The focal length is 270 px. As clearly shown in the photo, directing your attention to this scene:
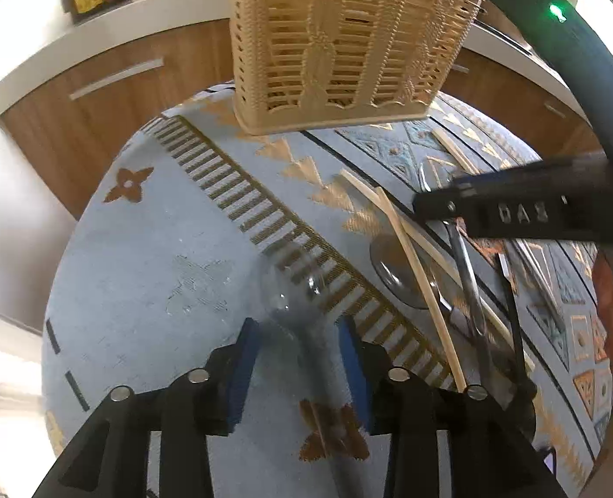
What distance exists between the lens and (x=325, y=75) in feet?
0.508

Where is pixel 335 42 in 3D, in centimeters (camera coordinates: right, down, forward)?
(1.9, -13.1, 13.2)

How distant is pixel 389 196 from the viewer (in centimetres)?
17.3

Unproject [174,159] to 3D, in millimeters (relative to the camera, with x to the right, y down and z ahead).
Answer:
(-96, -66, 171)

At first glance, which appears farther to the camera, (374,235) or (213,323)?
(374,235)

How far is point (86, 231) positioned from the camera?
13.9 centimetres

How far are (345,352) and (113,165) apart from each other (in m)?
0.217

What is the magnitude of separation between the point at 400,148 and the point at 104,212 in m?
0.229

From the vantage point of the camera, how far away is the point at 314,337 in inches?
5.01

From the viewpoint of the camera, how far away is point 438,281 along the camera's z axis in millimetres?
147

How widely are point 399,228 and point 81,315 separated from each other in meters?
0.205

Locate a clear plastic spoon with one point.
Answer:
(300,314)

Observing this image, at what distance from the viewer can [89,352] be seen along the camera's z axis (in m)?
0.106

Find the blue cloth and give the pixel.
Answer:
(147, 276)

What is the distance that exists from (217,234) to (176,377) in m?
0.082

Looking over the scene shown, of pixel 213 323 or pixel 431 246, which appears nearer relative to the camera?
pixel 213 323

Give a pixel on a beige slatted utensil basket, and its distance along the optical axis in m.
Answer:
(343,49), 0.137 m

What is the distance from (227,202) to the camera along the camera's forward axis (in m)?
0.158

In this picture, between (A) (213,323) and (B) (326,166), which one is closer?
(A) (213,323)

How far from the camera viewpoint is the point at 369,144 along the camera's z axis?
0.638 ft
